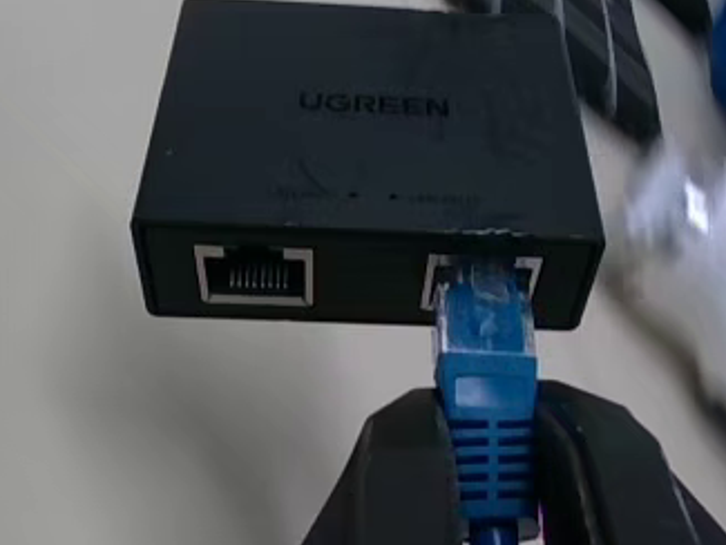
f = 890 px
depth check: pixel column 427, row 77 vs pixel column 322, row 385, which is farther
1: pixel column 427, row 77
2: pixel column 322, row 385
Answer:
2
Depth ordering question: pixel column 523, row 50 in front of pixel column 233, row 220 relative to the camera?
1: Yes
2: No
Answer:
2
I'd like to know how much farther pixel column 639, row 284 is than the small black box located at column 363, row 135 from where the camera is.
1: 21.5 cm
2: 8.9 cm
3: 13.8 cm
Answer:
1
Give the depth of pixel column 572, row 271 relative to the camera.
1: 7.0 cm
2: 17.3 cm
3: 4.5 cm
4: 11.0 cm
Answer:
4
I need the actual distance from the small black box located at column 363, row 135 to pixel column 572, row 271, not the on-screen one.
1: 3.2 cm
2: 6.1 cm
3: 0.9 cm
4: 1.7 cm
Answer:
1
